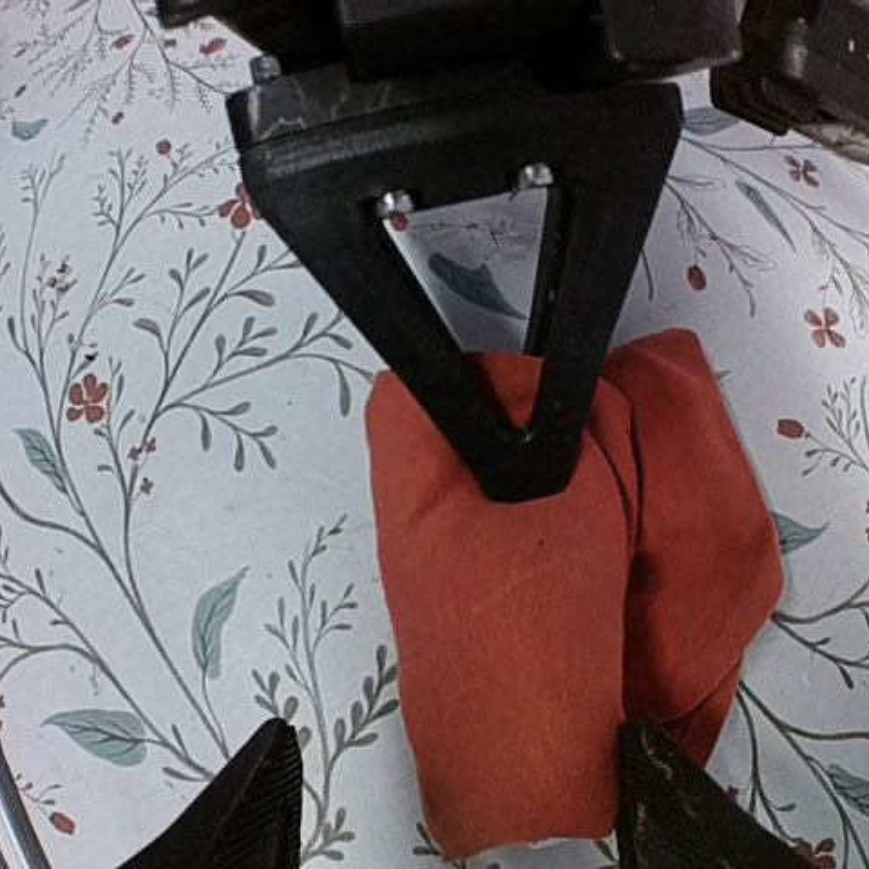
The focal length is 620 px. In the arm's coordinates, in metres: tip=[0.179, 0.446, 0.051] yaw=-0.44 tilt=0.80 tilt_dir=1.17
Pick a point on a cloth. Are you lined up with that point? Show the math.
Cloth: pixel (609, 601)
Going straight down, the gripper lands at: (458, 739)
Gap right in the image ≈ 0.028 m
Gap up in the image ≈ 0.024 m
Image right, in the arm's axes = (cos(yaw), sin(yaw)) = (cos(-0.44), sin(-0.44)) = (0.905, -0.426)
Image up, in the arm's axes = (-sin(yaw), cos(yaw)) = (0.426, 0.905)
Move = gap right × image right + gap up × image up = 0.028 × (0.905, -0.426) + 0.024 × (0.426, 0.905) = (0.036, 0.010) m
New position = tip + move = (0.179, 0.446) + (0.036, 0.010) = (0.215, 0.456) m
Length of the move = √(0.036² + 0.010²) = 0.037 m
Lined up (within 0.02 m)? 0.037 ≥ 0.02, so no
